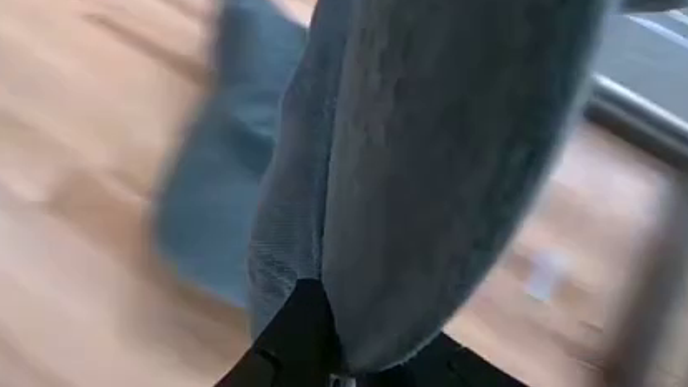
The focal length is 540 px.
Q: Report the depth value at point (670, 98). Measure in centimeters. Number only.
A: 42
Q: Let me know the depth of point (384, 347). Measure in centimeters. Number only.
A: 8
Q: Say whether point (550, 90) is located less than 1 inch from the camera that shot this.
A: No
